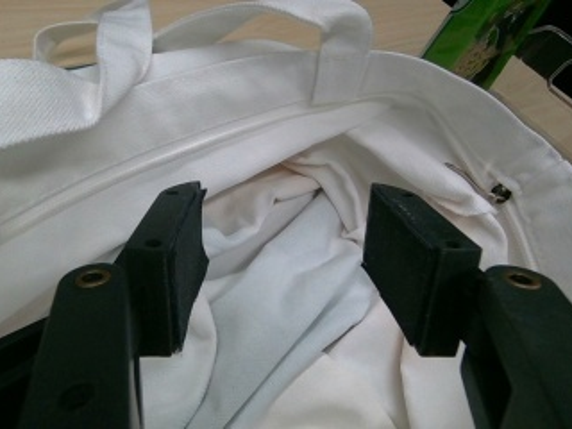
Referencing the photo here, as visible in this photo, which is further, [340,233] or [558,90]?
[558,90]

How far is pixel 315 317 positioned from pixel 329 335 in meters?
0.011

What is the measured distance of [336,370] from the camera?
181 mm

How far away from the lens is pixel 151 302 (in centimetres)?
7.8

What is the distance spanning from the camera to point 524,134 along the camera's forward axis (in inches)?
7.38

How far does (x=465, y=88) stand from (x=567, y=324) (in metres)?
0.149

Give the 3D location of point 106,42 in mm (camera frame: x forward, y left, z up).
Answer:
(148, 71, 68)

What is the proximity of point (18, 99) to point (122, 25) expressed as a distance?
91mm

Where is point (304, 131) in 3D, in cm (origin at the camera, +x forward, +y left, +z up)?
(19.8, -0.9, 4.2)

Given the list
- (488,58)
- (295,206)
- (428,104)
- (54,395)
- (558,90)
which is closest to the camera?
(54,395)

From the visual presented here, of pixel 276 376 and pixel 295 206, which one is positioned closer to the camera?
pixel 276 376

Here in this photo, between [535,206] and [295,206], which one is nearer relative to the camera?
[535,206]

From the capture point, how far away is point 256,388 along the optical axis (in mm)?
162

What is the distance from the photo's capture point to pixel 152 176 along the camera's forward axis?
0.522 ft

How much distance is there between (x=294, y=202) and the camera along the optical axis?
23.3 cm

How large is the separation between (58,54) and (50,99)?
7.75 inches

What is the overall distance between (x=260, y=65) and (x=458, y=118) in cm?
10.4

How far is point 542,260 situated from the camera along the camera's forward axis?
181 mm

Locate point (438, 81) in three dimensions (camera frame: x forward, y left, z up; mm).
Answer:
(192, -73, 64)

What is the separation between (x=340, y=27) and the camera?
0.545ft

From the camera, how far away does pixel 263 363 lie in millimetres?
166

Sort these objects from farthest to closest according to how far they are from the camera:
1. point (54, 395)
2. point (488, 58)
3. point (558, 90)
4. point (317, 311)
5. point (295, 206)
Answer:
point (558, 90), point (488, 58), point (295, 206), point (317, 311), point (54, 395)

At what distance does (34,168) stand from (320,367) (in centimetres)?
14.3
